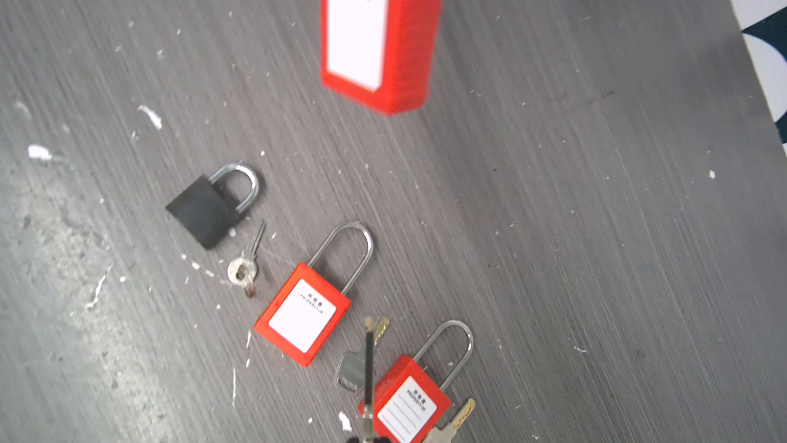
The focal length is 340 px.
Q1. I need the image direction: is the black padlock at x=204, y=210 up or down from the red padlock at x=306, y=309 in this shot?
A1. up

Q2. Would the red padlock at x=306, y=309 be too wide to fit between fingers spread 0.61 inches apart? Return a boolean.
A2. true

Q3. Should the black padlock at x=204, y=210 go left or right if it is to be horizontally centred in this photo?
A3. right

